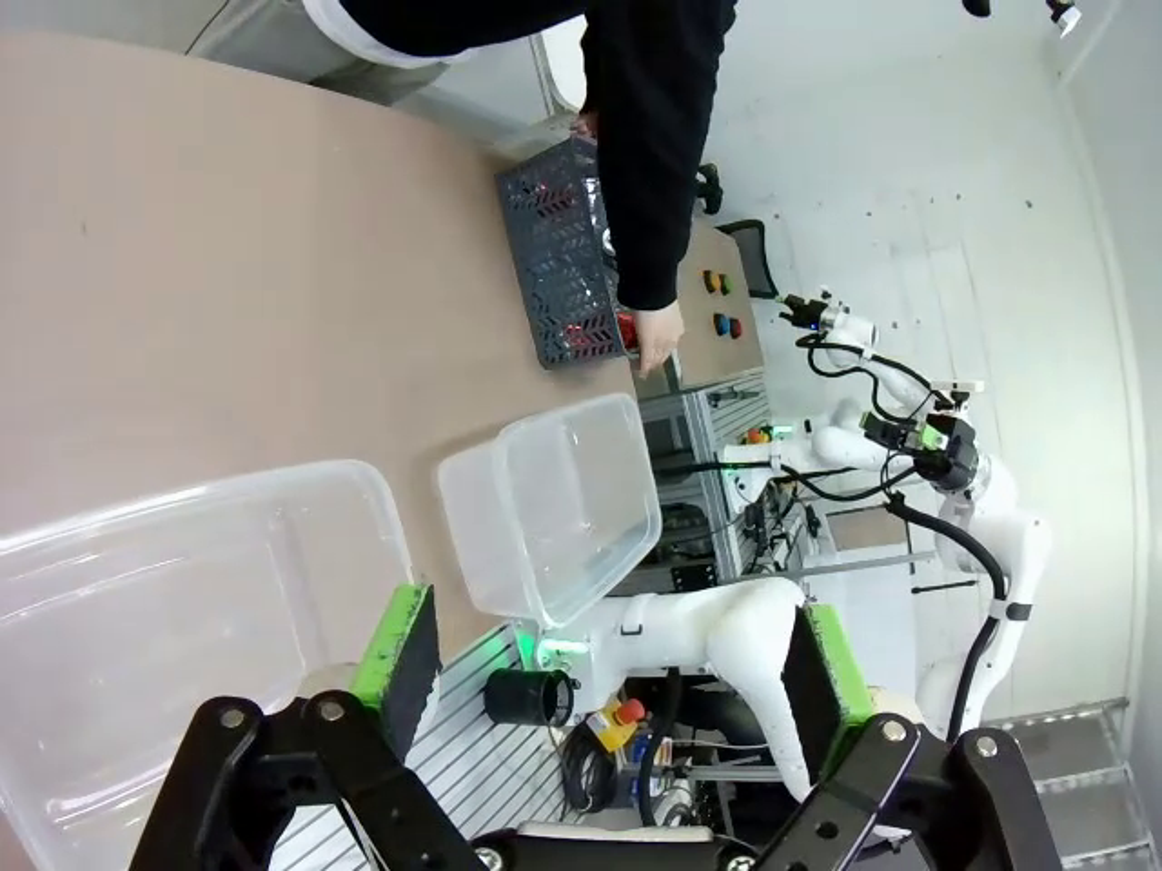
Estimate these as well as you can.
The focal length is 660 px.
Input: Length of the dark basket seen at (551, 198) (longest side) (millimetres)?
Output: 275 millimetres
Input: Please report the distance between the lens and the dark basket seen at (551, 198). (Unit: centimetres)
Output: 79.5 centimetres
